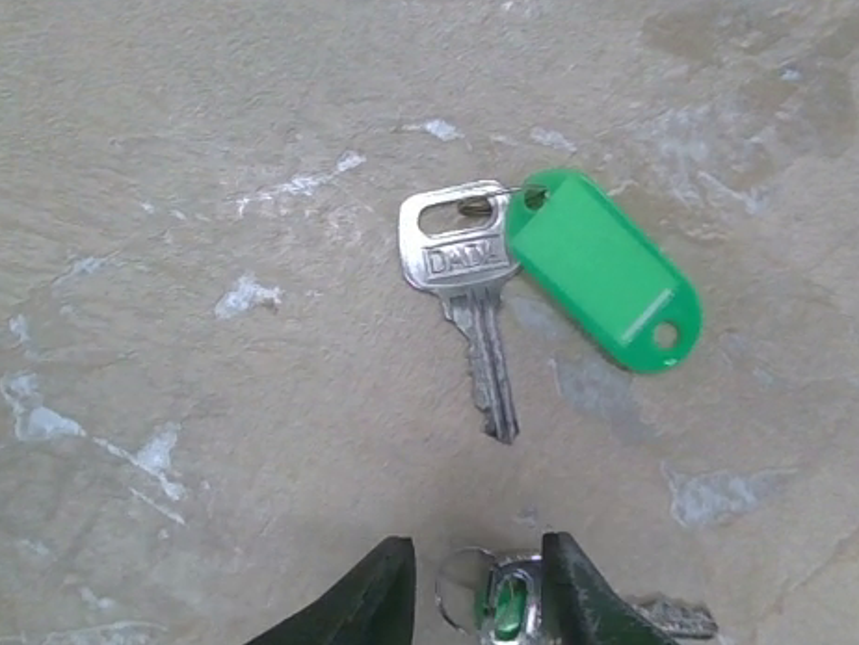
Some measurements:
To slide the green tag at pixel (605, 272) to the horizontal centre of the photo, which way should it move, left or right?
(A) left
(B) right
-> (A) left
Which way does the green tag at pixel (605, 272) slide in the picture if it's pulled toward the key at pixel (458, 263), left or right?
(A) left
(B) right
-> (A) left
